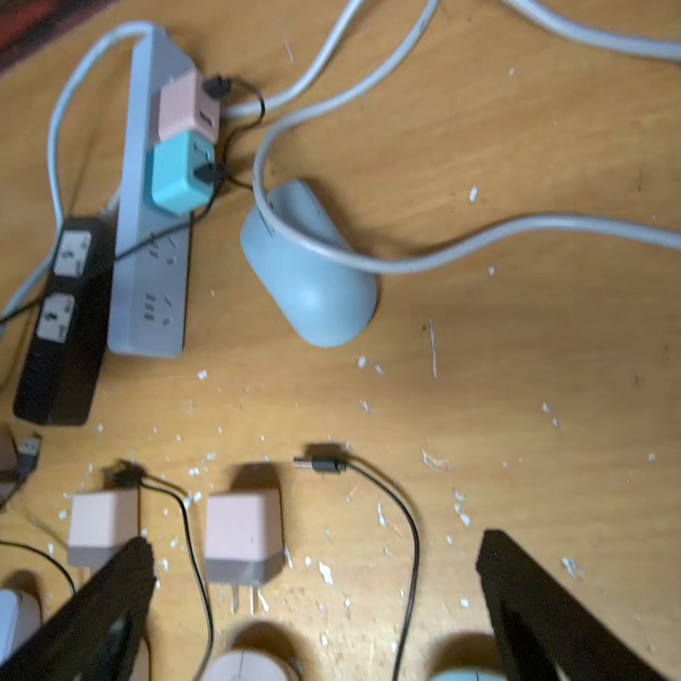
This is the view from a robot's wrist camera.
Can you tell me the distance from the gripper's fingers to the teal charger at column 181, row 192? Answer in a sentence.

The teal charger at column 181, row 192 is located 22.5cm from the end effector's fingertips.

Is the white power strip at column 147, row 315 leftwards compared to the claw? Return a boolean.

true

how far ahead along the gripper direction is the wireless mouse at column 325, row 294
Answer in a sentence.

The wireless mouse at column 325, row 294 lies ahead of the gripper tips, along the gripper axis, by 14.7cm.

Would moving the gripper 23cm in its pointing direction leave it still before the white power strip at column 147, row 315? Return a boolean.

false

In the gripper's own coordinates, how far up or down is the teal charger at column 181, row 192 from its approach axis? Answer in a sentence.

In the end effector's frame, the vertical correction needed to align with the teal charger at column 181, row 192 is 5.6cm up.

